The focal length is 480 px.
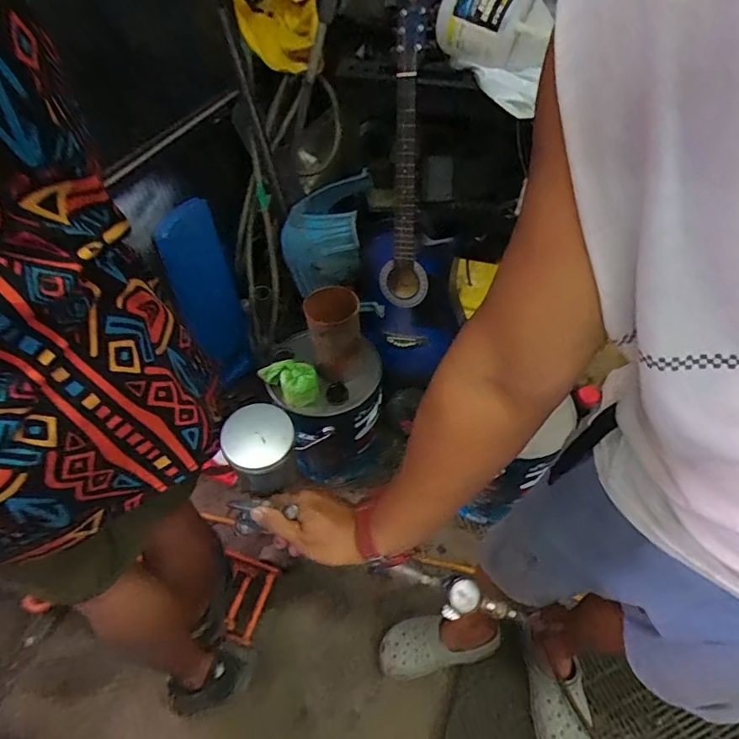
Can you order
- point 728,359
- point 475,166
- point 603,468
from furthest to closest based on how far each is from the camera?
point 475,166 → point 603,468 → point 728,359

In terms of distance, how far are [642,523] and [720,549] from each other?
14.8 centimetres

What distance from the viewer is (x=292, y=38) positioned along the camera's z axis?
4.431 feet

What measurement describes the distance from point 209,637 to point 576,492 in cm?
89.2

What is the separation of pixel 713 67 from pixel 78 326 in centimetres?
42.2

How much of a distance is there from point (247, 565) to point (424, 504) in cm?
88.2

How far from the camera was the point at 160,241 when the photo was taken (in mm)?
1222

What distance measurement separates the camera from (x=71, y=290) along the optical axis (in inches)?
14.42

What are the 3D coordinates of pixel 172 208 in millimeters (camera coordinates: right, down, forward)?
(-500, -409, 1210)

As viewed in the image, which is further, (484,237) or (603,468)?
(484,237)

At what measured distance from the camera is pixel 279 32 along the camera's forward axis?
54.51 inches

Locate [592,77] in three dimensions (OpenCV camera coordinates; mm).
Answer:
(94, -123, 201)

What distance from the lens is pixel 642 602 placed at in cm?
56.4

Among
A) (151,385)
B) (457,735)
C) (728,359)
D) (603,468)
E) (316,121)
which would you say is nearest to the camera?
(728,359)

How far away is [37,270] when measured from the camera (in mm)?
342

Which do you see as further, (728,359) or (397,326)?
(397,326)

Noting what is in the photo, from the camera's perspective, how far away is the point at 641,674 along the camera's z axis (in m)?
0.72

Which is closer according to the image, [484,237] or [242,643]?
[242,643]

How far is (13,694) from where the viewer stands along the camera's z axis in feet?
3.60

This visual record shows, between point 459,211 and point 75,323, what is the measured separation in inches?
41.50

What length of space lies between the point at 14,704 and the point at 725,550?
1440 mm

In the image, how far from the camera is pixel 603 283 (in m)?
0.27

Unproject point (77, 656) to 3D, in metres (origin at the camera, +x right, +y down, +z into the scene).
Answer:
(-0.739, 0.727, 1.210)
